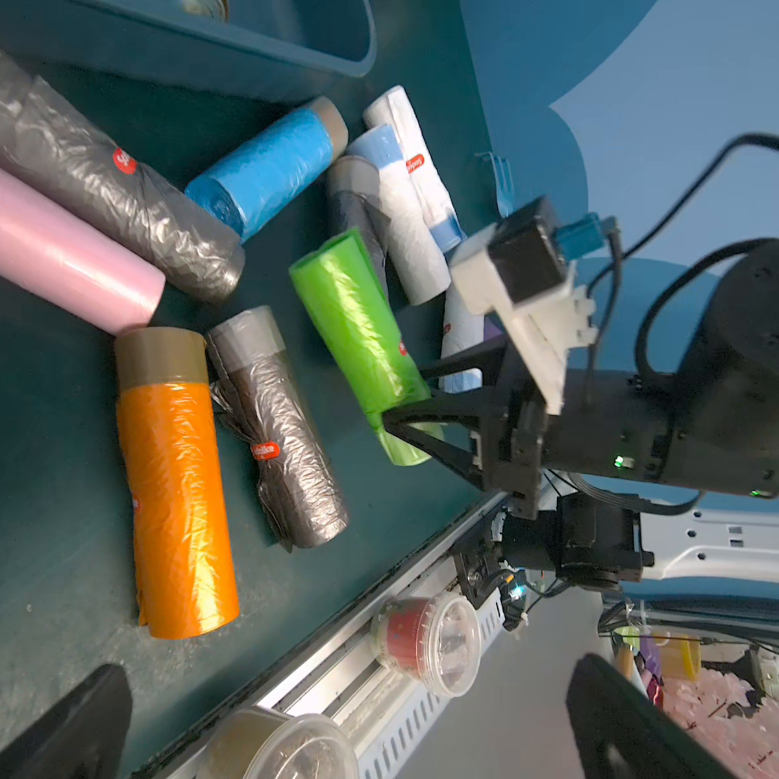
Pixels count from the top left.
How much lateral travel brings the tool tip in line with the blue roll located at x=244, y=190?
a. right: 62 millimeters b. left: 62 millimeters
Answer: b
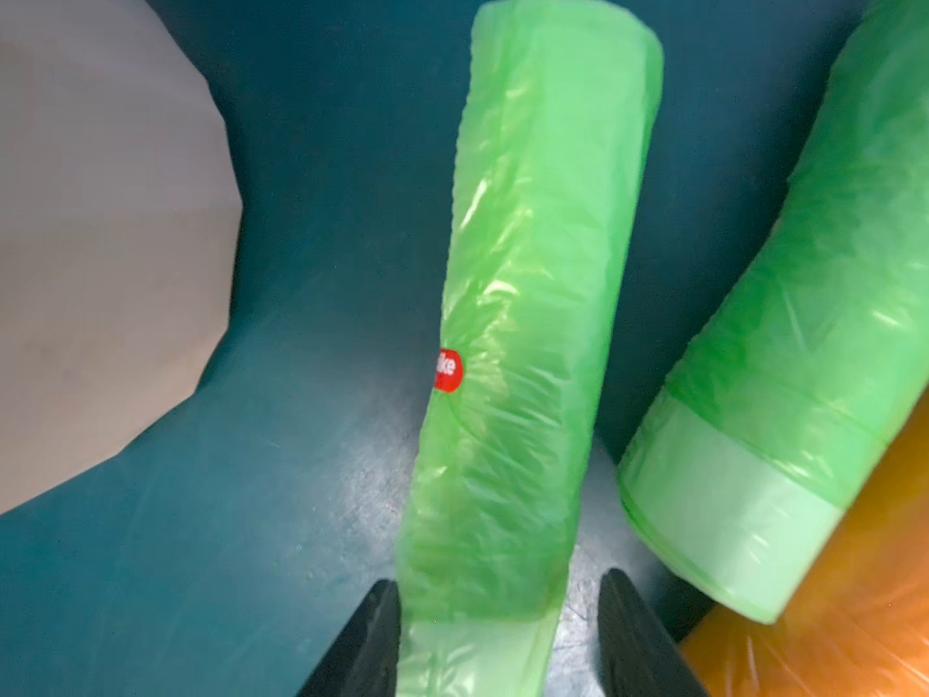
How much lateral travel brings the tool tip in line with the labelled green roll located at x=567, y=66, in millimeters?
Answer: Right: 15 millimeters.
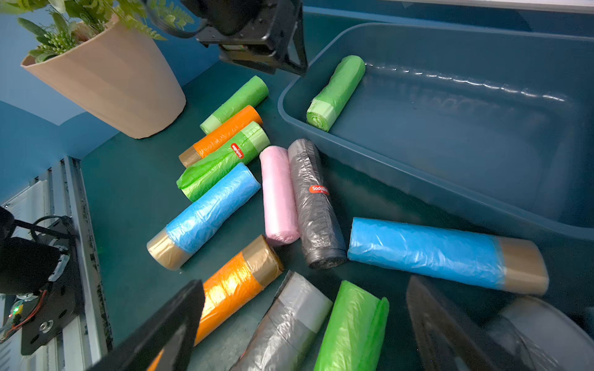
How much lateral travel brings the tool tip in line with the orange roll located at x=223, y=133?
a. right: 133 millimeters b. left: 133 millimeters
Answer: b
